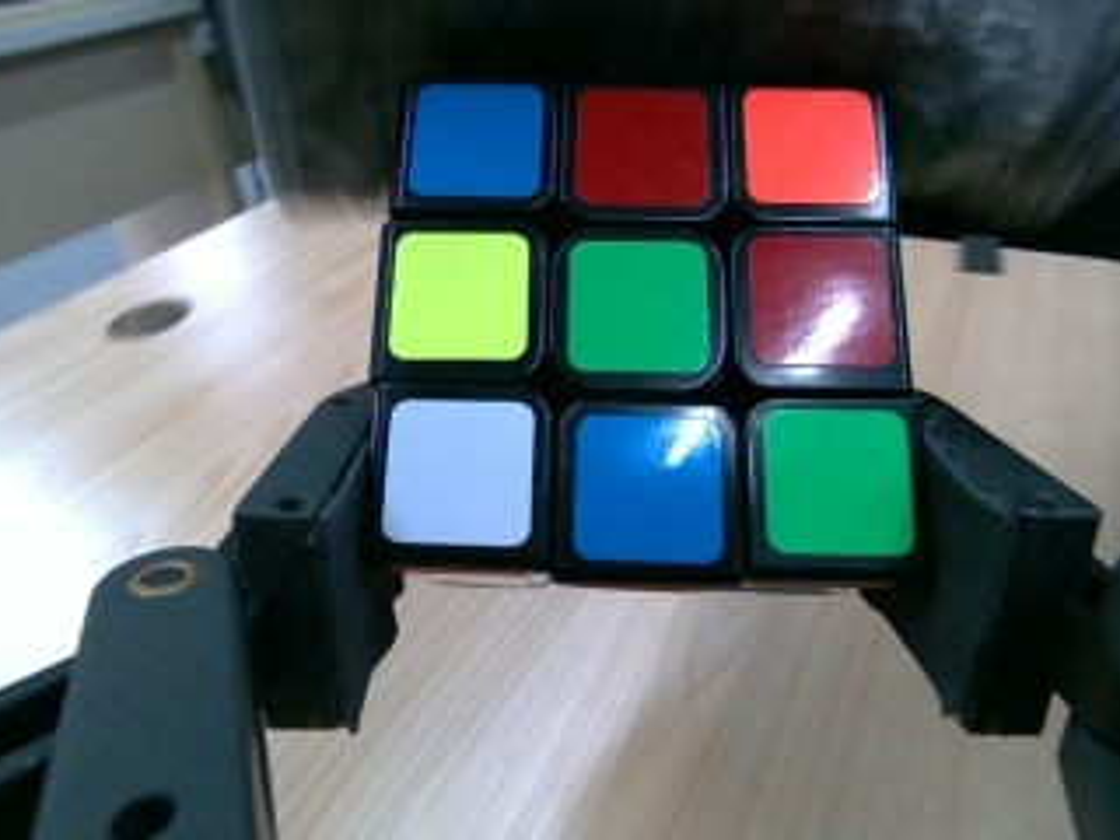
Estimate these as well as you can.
Operator: What depth would a depth sensor at the camera report for the colour puzzle cube at 645,418? Roughly is fine.
Robot: 9 cm
Operator: How wide do my fingers need to spread to hold the colour puzzle cube at 645,418? Roughly is fine.
Robot: 6 cm
